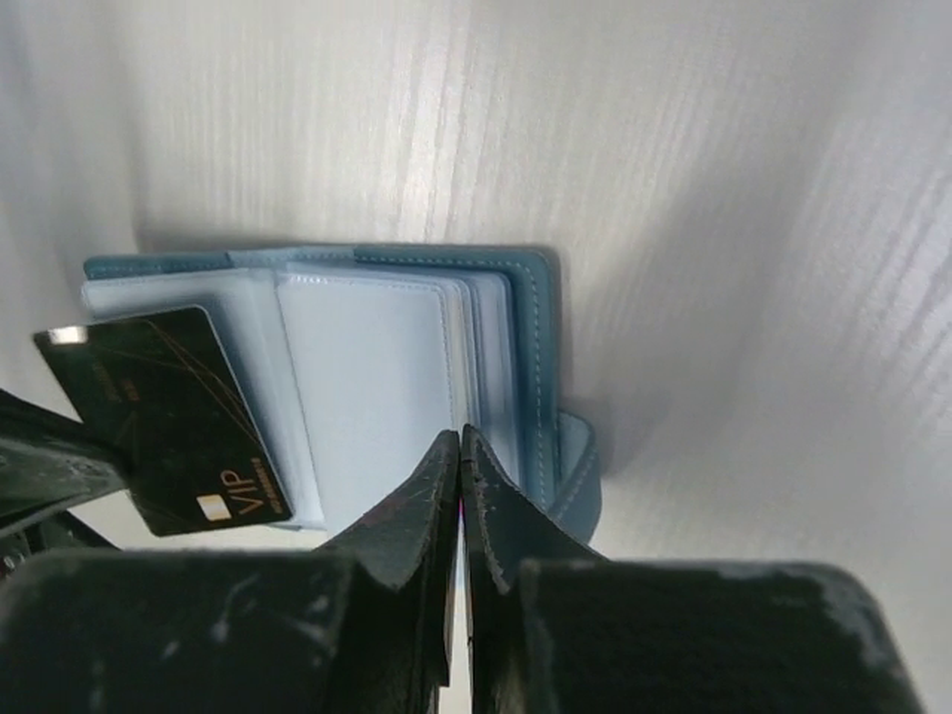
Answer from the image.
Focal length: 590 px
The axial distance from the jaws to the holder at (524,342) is 1.5 centimeters.
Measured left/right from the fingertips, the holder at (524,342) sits 1.6 centimeters right.
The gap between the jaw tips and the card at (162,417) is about 10.3 centimeters.
